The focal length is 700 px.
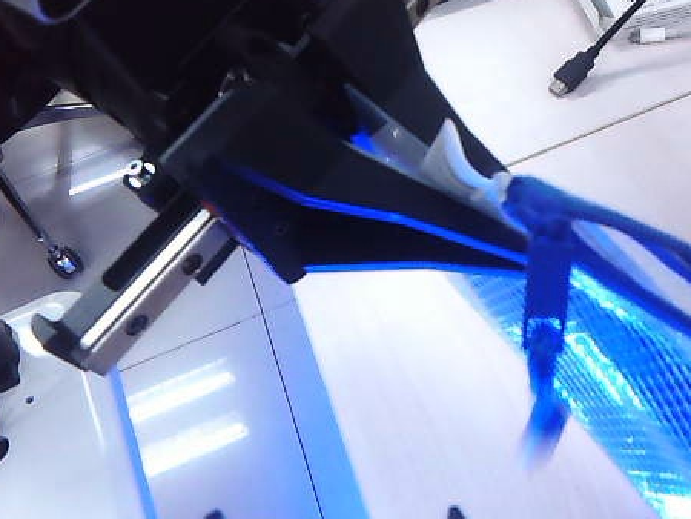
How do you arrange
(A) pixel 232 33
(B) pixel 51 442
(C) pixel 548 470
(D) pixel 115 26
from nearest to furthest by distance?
(D) pixel 115 26 → (A) pixel 232 33 → (C) pixel 548 470 → (B) pixel 51 442

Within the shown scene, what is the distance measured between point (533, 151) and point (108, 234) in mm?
1272

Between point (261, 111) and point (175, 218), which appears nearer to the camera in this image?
point (261, 111)

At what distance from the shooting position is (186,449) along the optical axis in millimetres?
1315

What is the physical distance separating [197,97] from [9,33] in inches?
3.94

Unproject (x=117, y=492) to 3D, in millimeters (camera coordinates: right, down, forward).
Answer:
(-143, 146, 460)

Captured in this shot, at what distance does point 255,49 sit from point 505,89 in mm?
432

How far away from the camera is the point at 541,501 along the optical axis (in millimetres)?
400

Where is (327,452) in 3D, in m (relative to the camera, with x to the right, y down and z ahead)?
(-0.030, 0.341, 1.251)

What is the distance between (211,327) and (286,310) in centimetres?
15.7

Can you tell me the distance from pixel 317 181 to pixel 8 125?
150 millimetres

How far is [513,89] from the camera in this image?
57.5 cm

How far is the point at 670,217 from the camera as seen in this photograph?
479 mm

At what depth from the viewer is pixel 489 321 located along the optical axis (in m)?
0.466

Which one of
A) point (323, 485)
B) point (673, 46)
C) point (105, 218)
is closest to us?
point (673, 46)

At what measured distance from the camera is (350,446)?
442mm

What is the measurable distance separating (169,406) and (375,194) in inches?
50.85

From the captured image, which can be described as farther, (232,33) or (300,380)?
(300,380)

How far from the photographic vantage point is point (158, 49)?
0.175 m

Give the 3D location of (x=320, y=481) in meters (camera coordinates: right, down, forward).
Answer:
(-0.043, 0.384, 1.226)

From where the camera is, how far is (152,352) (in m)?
1.449

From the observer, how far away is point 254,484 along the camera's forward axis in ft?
4.099

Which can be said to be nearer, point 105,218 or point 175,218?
point 175,218
